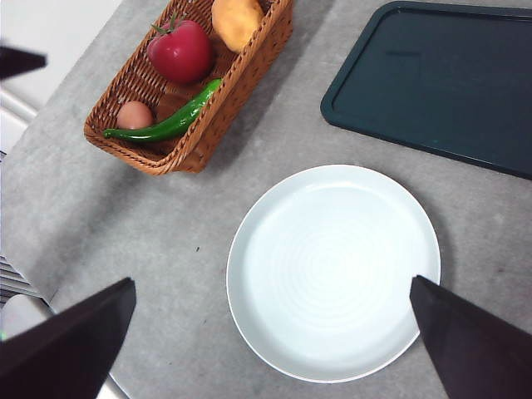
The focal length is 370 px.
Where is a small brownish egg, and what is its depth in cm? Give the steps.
Pixel: (134, 115)
Endpoints: (117, 115), (152, 115)
Size in the image = 152 − 117 = 35 px
True size ≈ 4.3 cm
Distance from the camera = focal length × true size ÷ size in the image = 370 × 4.3 ÷ 35 = 45.5 cm
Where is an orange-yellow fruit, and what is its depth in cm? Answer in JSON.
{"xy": [237, 20], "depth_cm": 43.5}
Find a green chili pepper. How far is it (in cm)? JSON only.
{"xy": [170, 124], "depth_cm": 45.3}
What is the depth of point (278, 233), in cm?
36.1
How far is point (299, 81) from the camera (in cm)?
44.1
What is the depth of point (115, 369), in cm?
38.3
